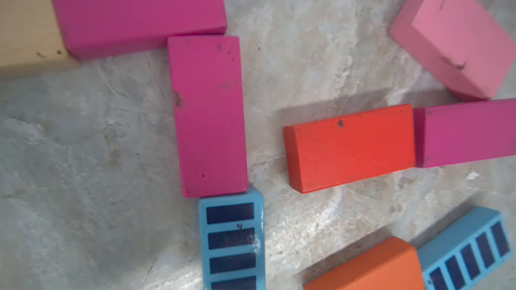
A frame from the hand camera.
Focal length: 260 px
Operator: The striped blue block at [471, 248] — real length? Use inches. Number only.
Robot: 2.2
